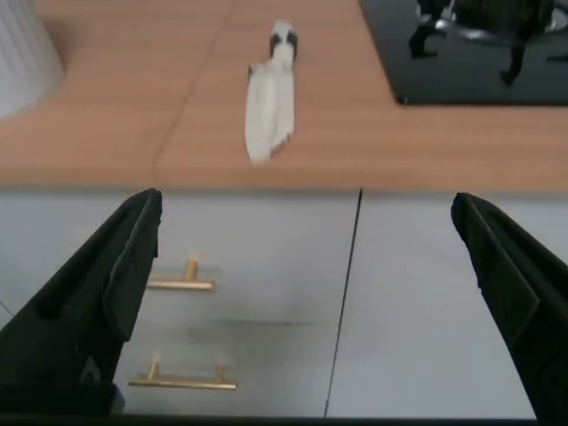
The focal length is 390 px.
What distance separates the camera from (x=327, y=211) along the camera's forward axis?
1.155 ft

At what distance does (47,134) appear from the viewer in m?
0.309

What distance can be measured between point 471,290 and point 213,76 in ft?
1.211

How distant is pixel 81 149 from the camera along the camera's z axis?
0.967 feet

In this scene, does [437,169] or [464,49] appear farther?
[464,49]

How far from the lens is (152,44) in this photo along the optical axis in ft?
1.414

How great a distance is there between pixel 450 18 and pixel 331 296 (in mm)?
374

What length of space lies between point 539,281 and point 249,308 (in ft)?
1.359

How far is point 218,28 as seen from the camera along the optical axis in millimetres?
464

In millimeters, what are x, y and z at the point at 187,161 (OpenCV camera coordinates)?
(-71, -38, 287)

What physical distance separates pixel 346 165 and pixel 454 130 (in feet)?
0.332

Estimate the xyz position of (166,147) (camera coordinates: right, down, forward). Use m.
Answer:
(-0.089, -0.050, 0.294)

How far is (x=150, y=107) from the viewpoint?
333 mm

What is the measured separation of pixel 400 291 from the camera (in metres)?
0.458

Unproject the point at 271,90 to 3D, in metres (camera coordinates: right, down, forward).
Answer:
(-0.011, -0.103, 0.326)

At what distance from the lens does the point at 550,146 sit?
1.027 ft

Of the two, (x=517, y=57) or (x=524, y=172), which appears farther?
(x=517, y=57)

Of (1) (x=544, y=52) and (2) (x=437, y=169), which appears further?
(1) (x=544, y=52)

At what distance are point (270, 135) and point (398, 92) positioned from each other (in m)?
0.139

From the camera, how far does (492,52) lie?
41.6 cm

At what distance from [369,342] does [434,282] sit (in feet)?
0.533
